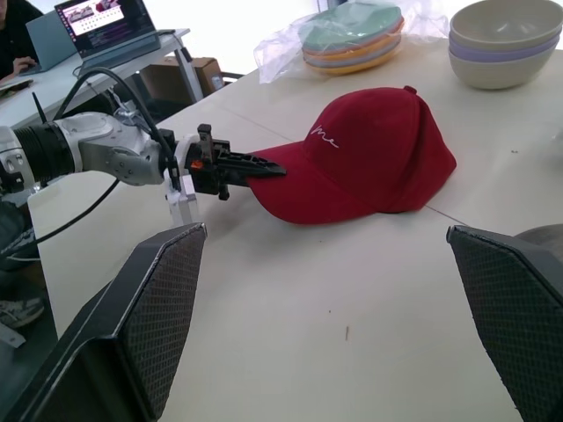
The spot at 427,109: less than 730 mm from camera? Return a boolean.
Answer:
true
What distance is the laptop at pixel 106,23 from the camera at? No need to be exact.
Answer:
1367 mm
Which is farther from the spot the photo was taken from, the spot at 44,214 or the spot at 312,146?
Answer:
the spot at 44,214
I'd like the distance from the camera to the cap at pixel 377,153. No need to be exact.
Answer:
369 mm
